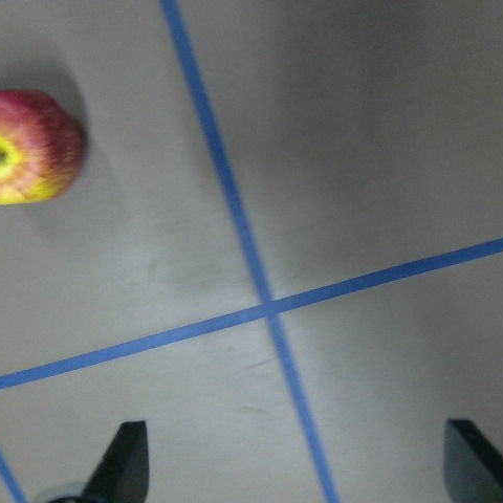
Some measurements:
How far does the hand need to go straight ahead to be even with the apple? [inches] 4.1 inches in the pointing direction.
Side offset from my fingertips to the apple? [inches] Looks like 5.6 inches left.
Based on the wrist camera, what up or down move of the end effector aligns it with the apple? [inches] The apple is 4.0 inches up.
